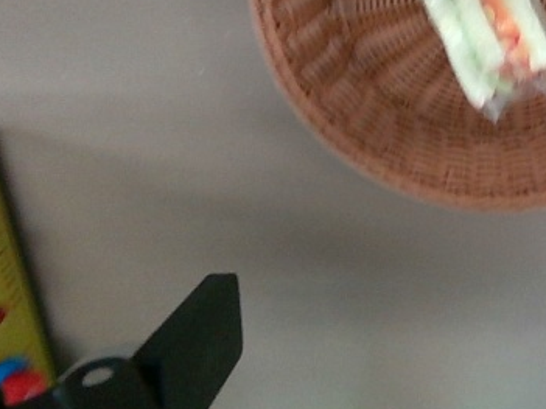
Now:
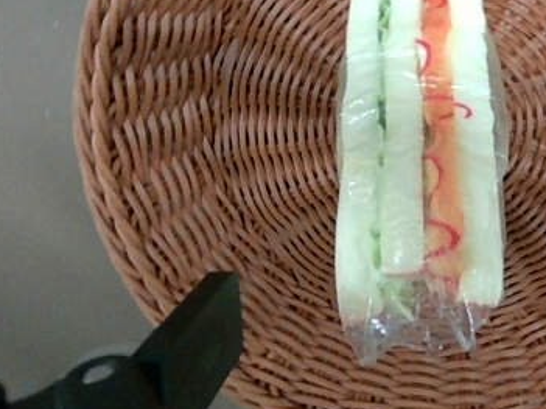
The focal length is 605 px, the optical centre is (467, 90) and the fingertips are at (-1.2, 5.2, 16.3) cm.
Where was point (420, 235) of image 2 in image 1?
[497, 45]
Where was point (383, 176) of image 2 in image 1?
[463, 24]
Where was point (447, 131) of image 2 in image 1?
out of view
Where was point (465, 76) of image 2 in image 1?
out of view
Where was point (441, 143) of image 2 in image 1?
out of view
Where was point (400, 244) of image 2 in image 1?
[488, 54]
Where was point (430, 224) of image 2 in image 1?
[500, 38]
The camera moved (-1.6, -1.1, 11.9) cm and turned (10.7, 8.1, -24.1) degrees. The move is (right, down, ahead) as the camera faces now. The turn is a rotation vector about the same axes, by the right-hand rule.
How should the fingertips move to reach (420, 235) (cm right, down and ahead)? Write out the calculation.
Same point in image 1: (497, 45)
Lens distortion: small
Without the rotation = (497, 45) rotated by (-10.7, -8.1, 24.1) degrees = (406, 154)
Disparity in y = 154 - 235 = -81 px
Pixels from centre = 154 - 90 = 64 px
Depth = (focal length * move down - pixels from centre * move ahead) / disparity = (605 * (-1.1) - 64 * 11.9) / (-81) = (-665.5 - 761.6) / (-81) = -1427.1 / (-81) = 17.6 cm
Right of the camera = (x - centre x) * depth / focal length = (420 - 467) * 17.6 / 605 = -1.4 cm
Down from the camera = (y - centre y) * depth / focal length = (235 - 90) * 17.6 / 605 = 4.2 cm
Offset = (right, down, depth) - fingertips = (-1.4, 4.2, 17.6) - (-1.2, 5.2, 16.3) = (-0.2, -1.0, 1.3) cm
Between the fingers? maybe
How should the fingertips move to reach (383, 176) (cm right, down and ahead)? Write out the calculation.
Same point in image 1: (463, 24)
Lens distortion: small
Without the rotation = (463, 24) rotated by (-10.7, -8.1, 24.1) degrees = (383, 120)
Disparity in y = 120 - 176 = -56 px
Pixels from centre = 120 - 90 = 30 px
Depth = (focal length * move down - pixels from centre * move ahead) / disparity = (605 * (-1.1) - 30 * 11.9) / (-56) = (-665.5 - 357) / (-56) = -1022.5 / (-56) = 18.3 cm
Right of the camera = (x - centre x) * depth / focal length = (383 - 467) * 18.3 / 605 = -2.5 cm
Down from the camera = (y - centre y) * depth / focal length = (176 - 90) * 18.3 / 605 = 2.6 cm
Offset = (right, down, depth) - fingertips = (-2.5, 2.6, 18.3) - (-1.2, 5.2, 16.3) = (-1.3, -2.6, 2.0) cm
Between the fingers? no
